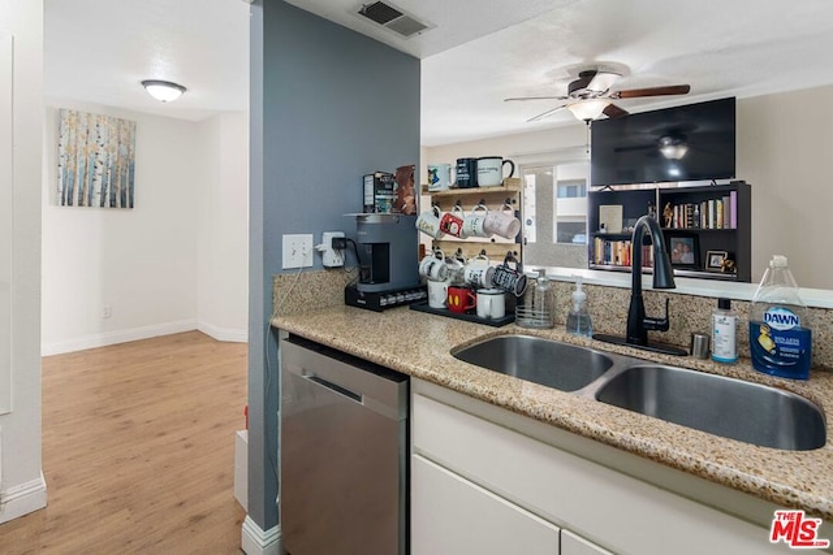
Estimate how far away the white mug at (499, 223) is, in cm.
153.6
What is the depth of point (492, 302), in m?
1.50
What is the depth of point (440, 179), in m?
2.00
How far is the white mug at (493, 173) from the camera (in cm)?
179.6
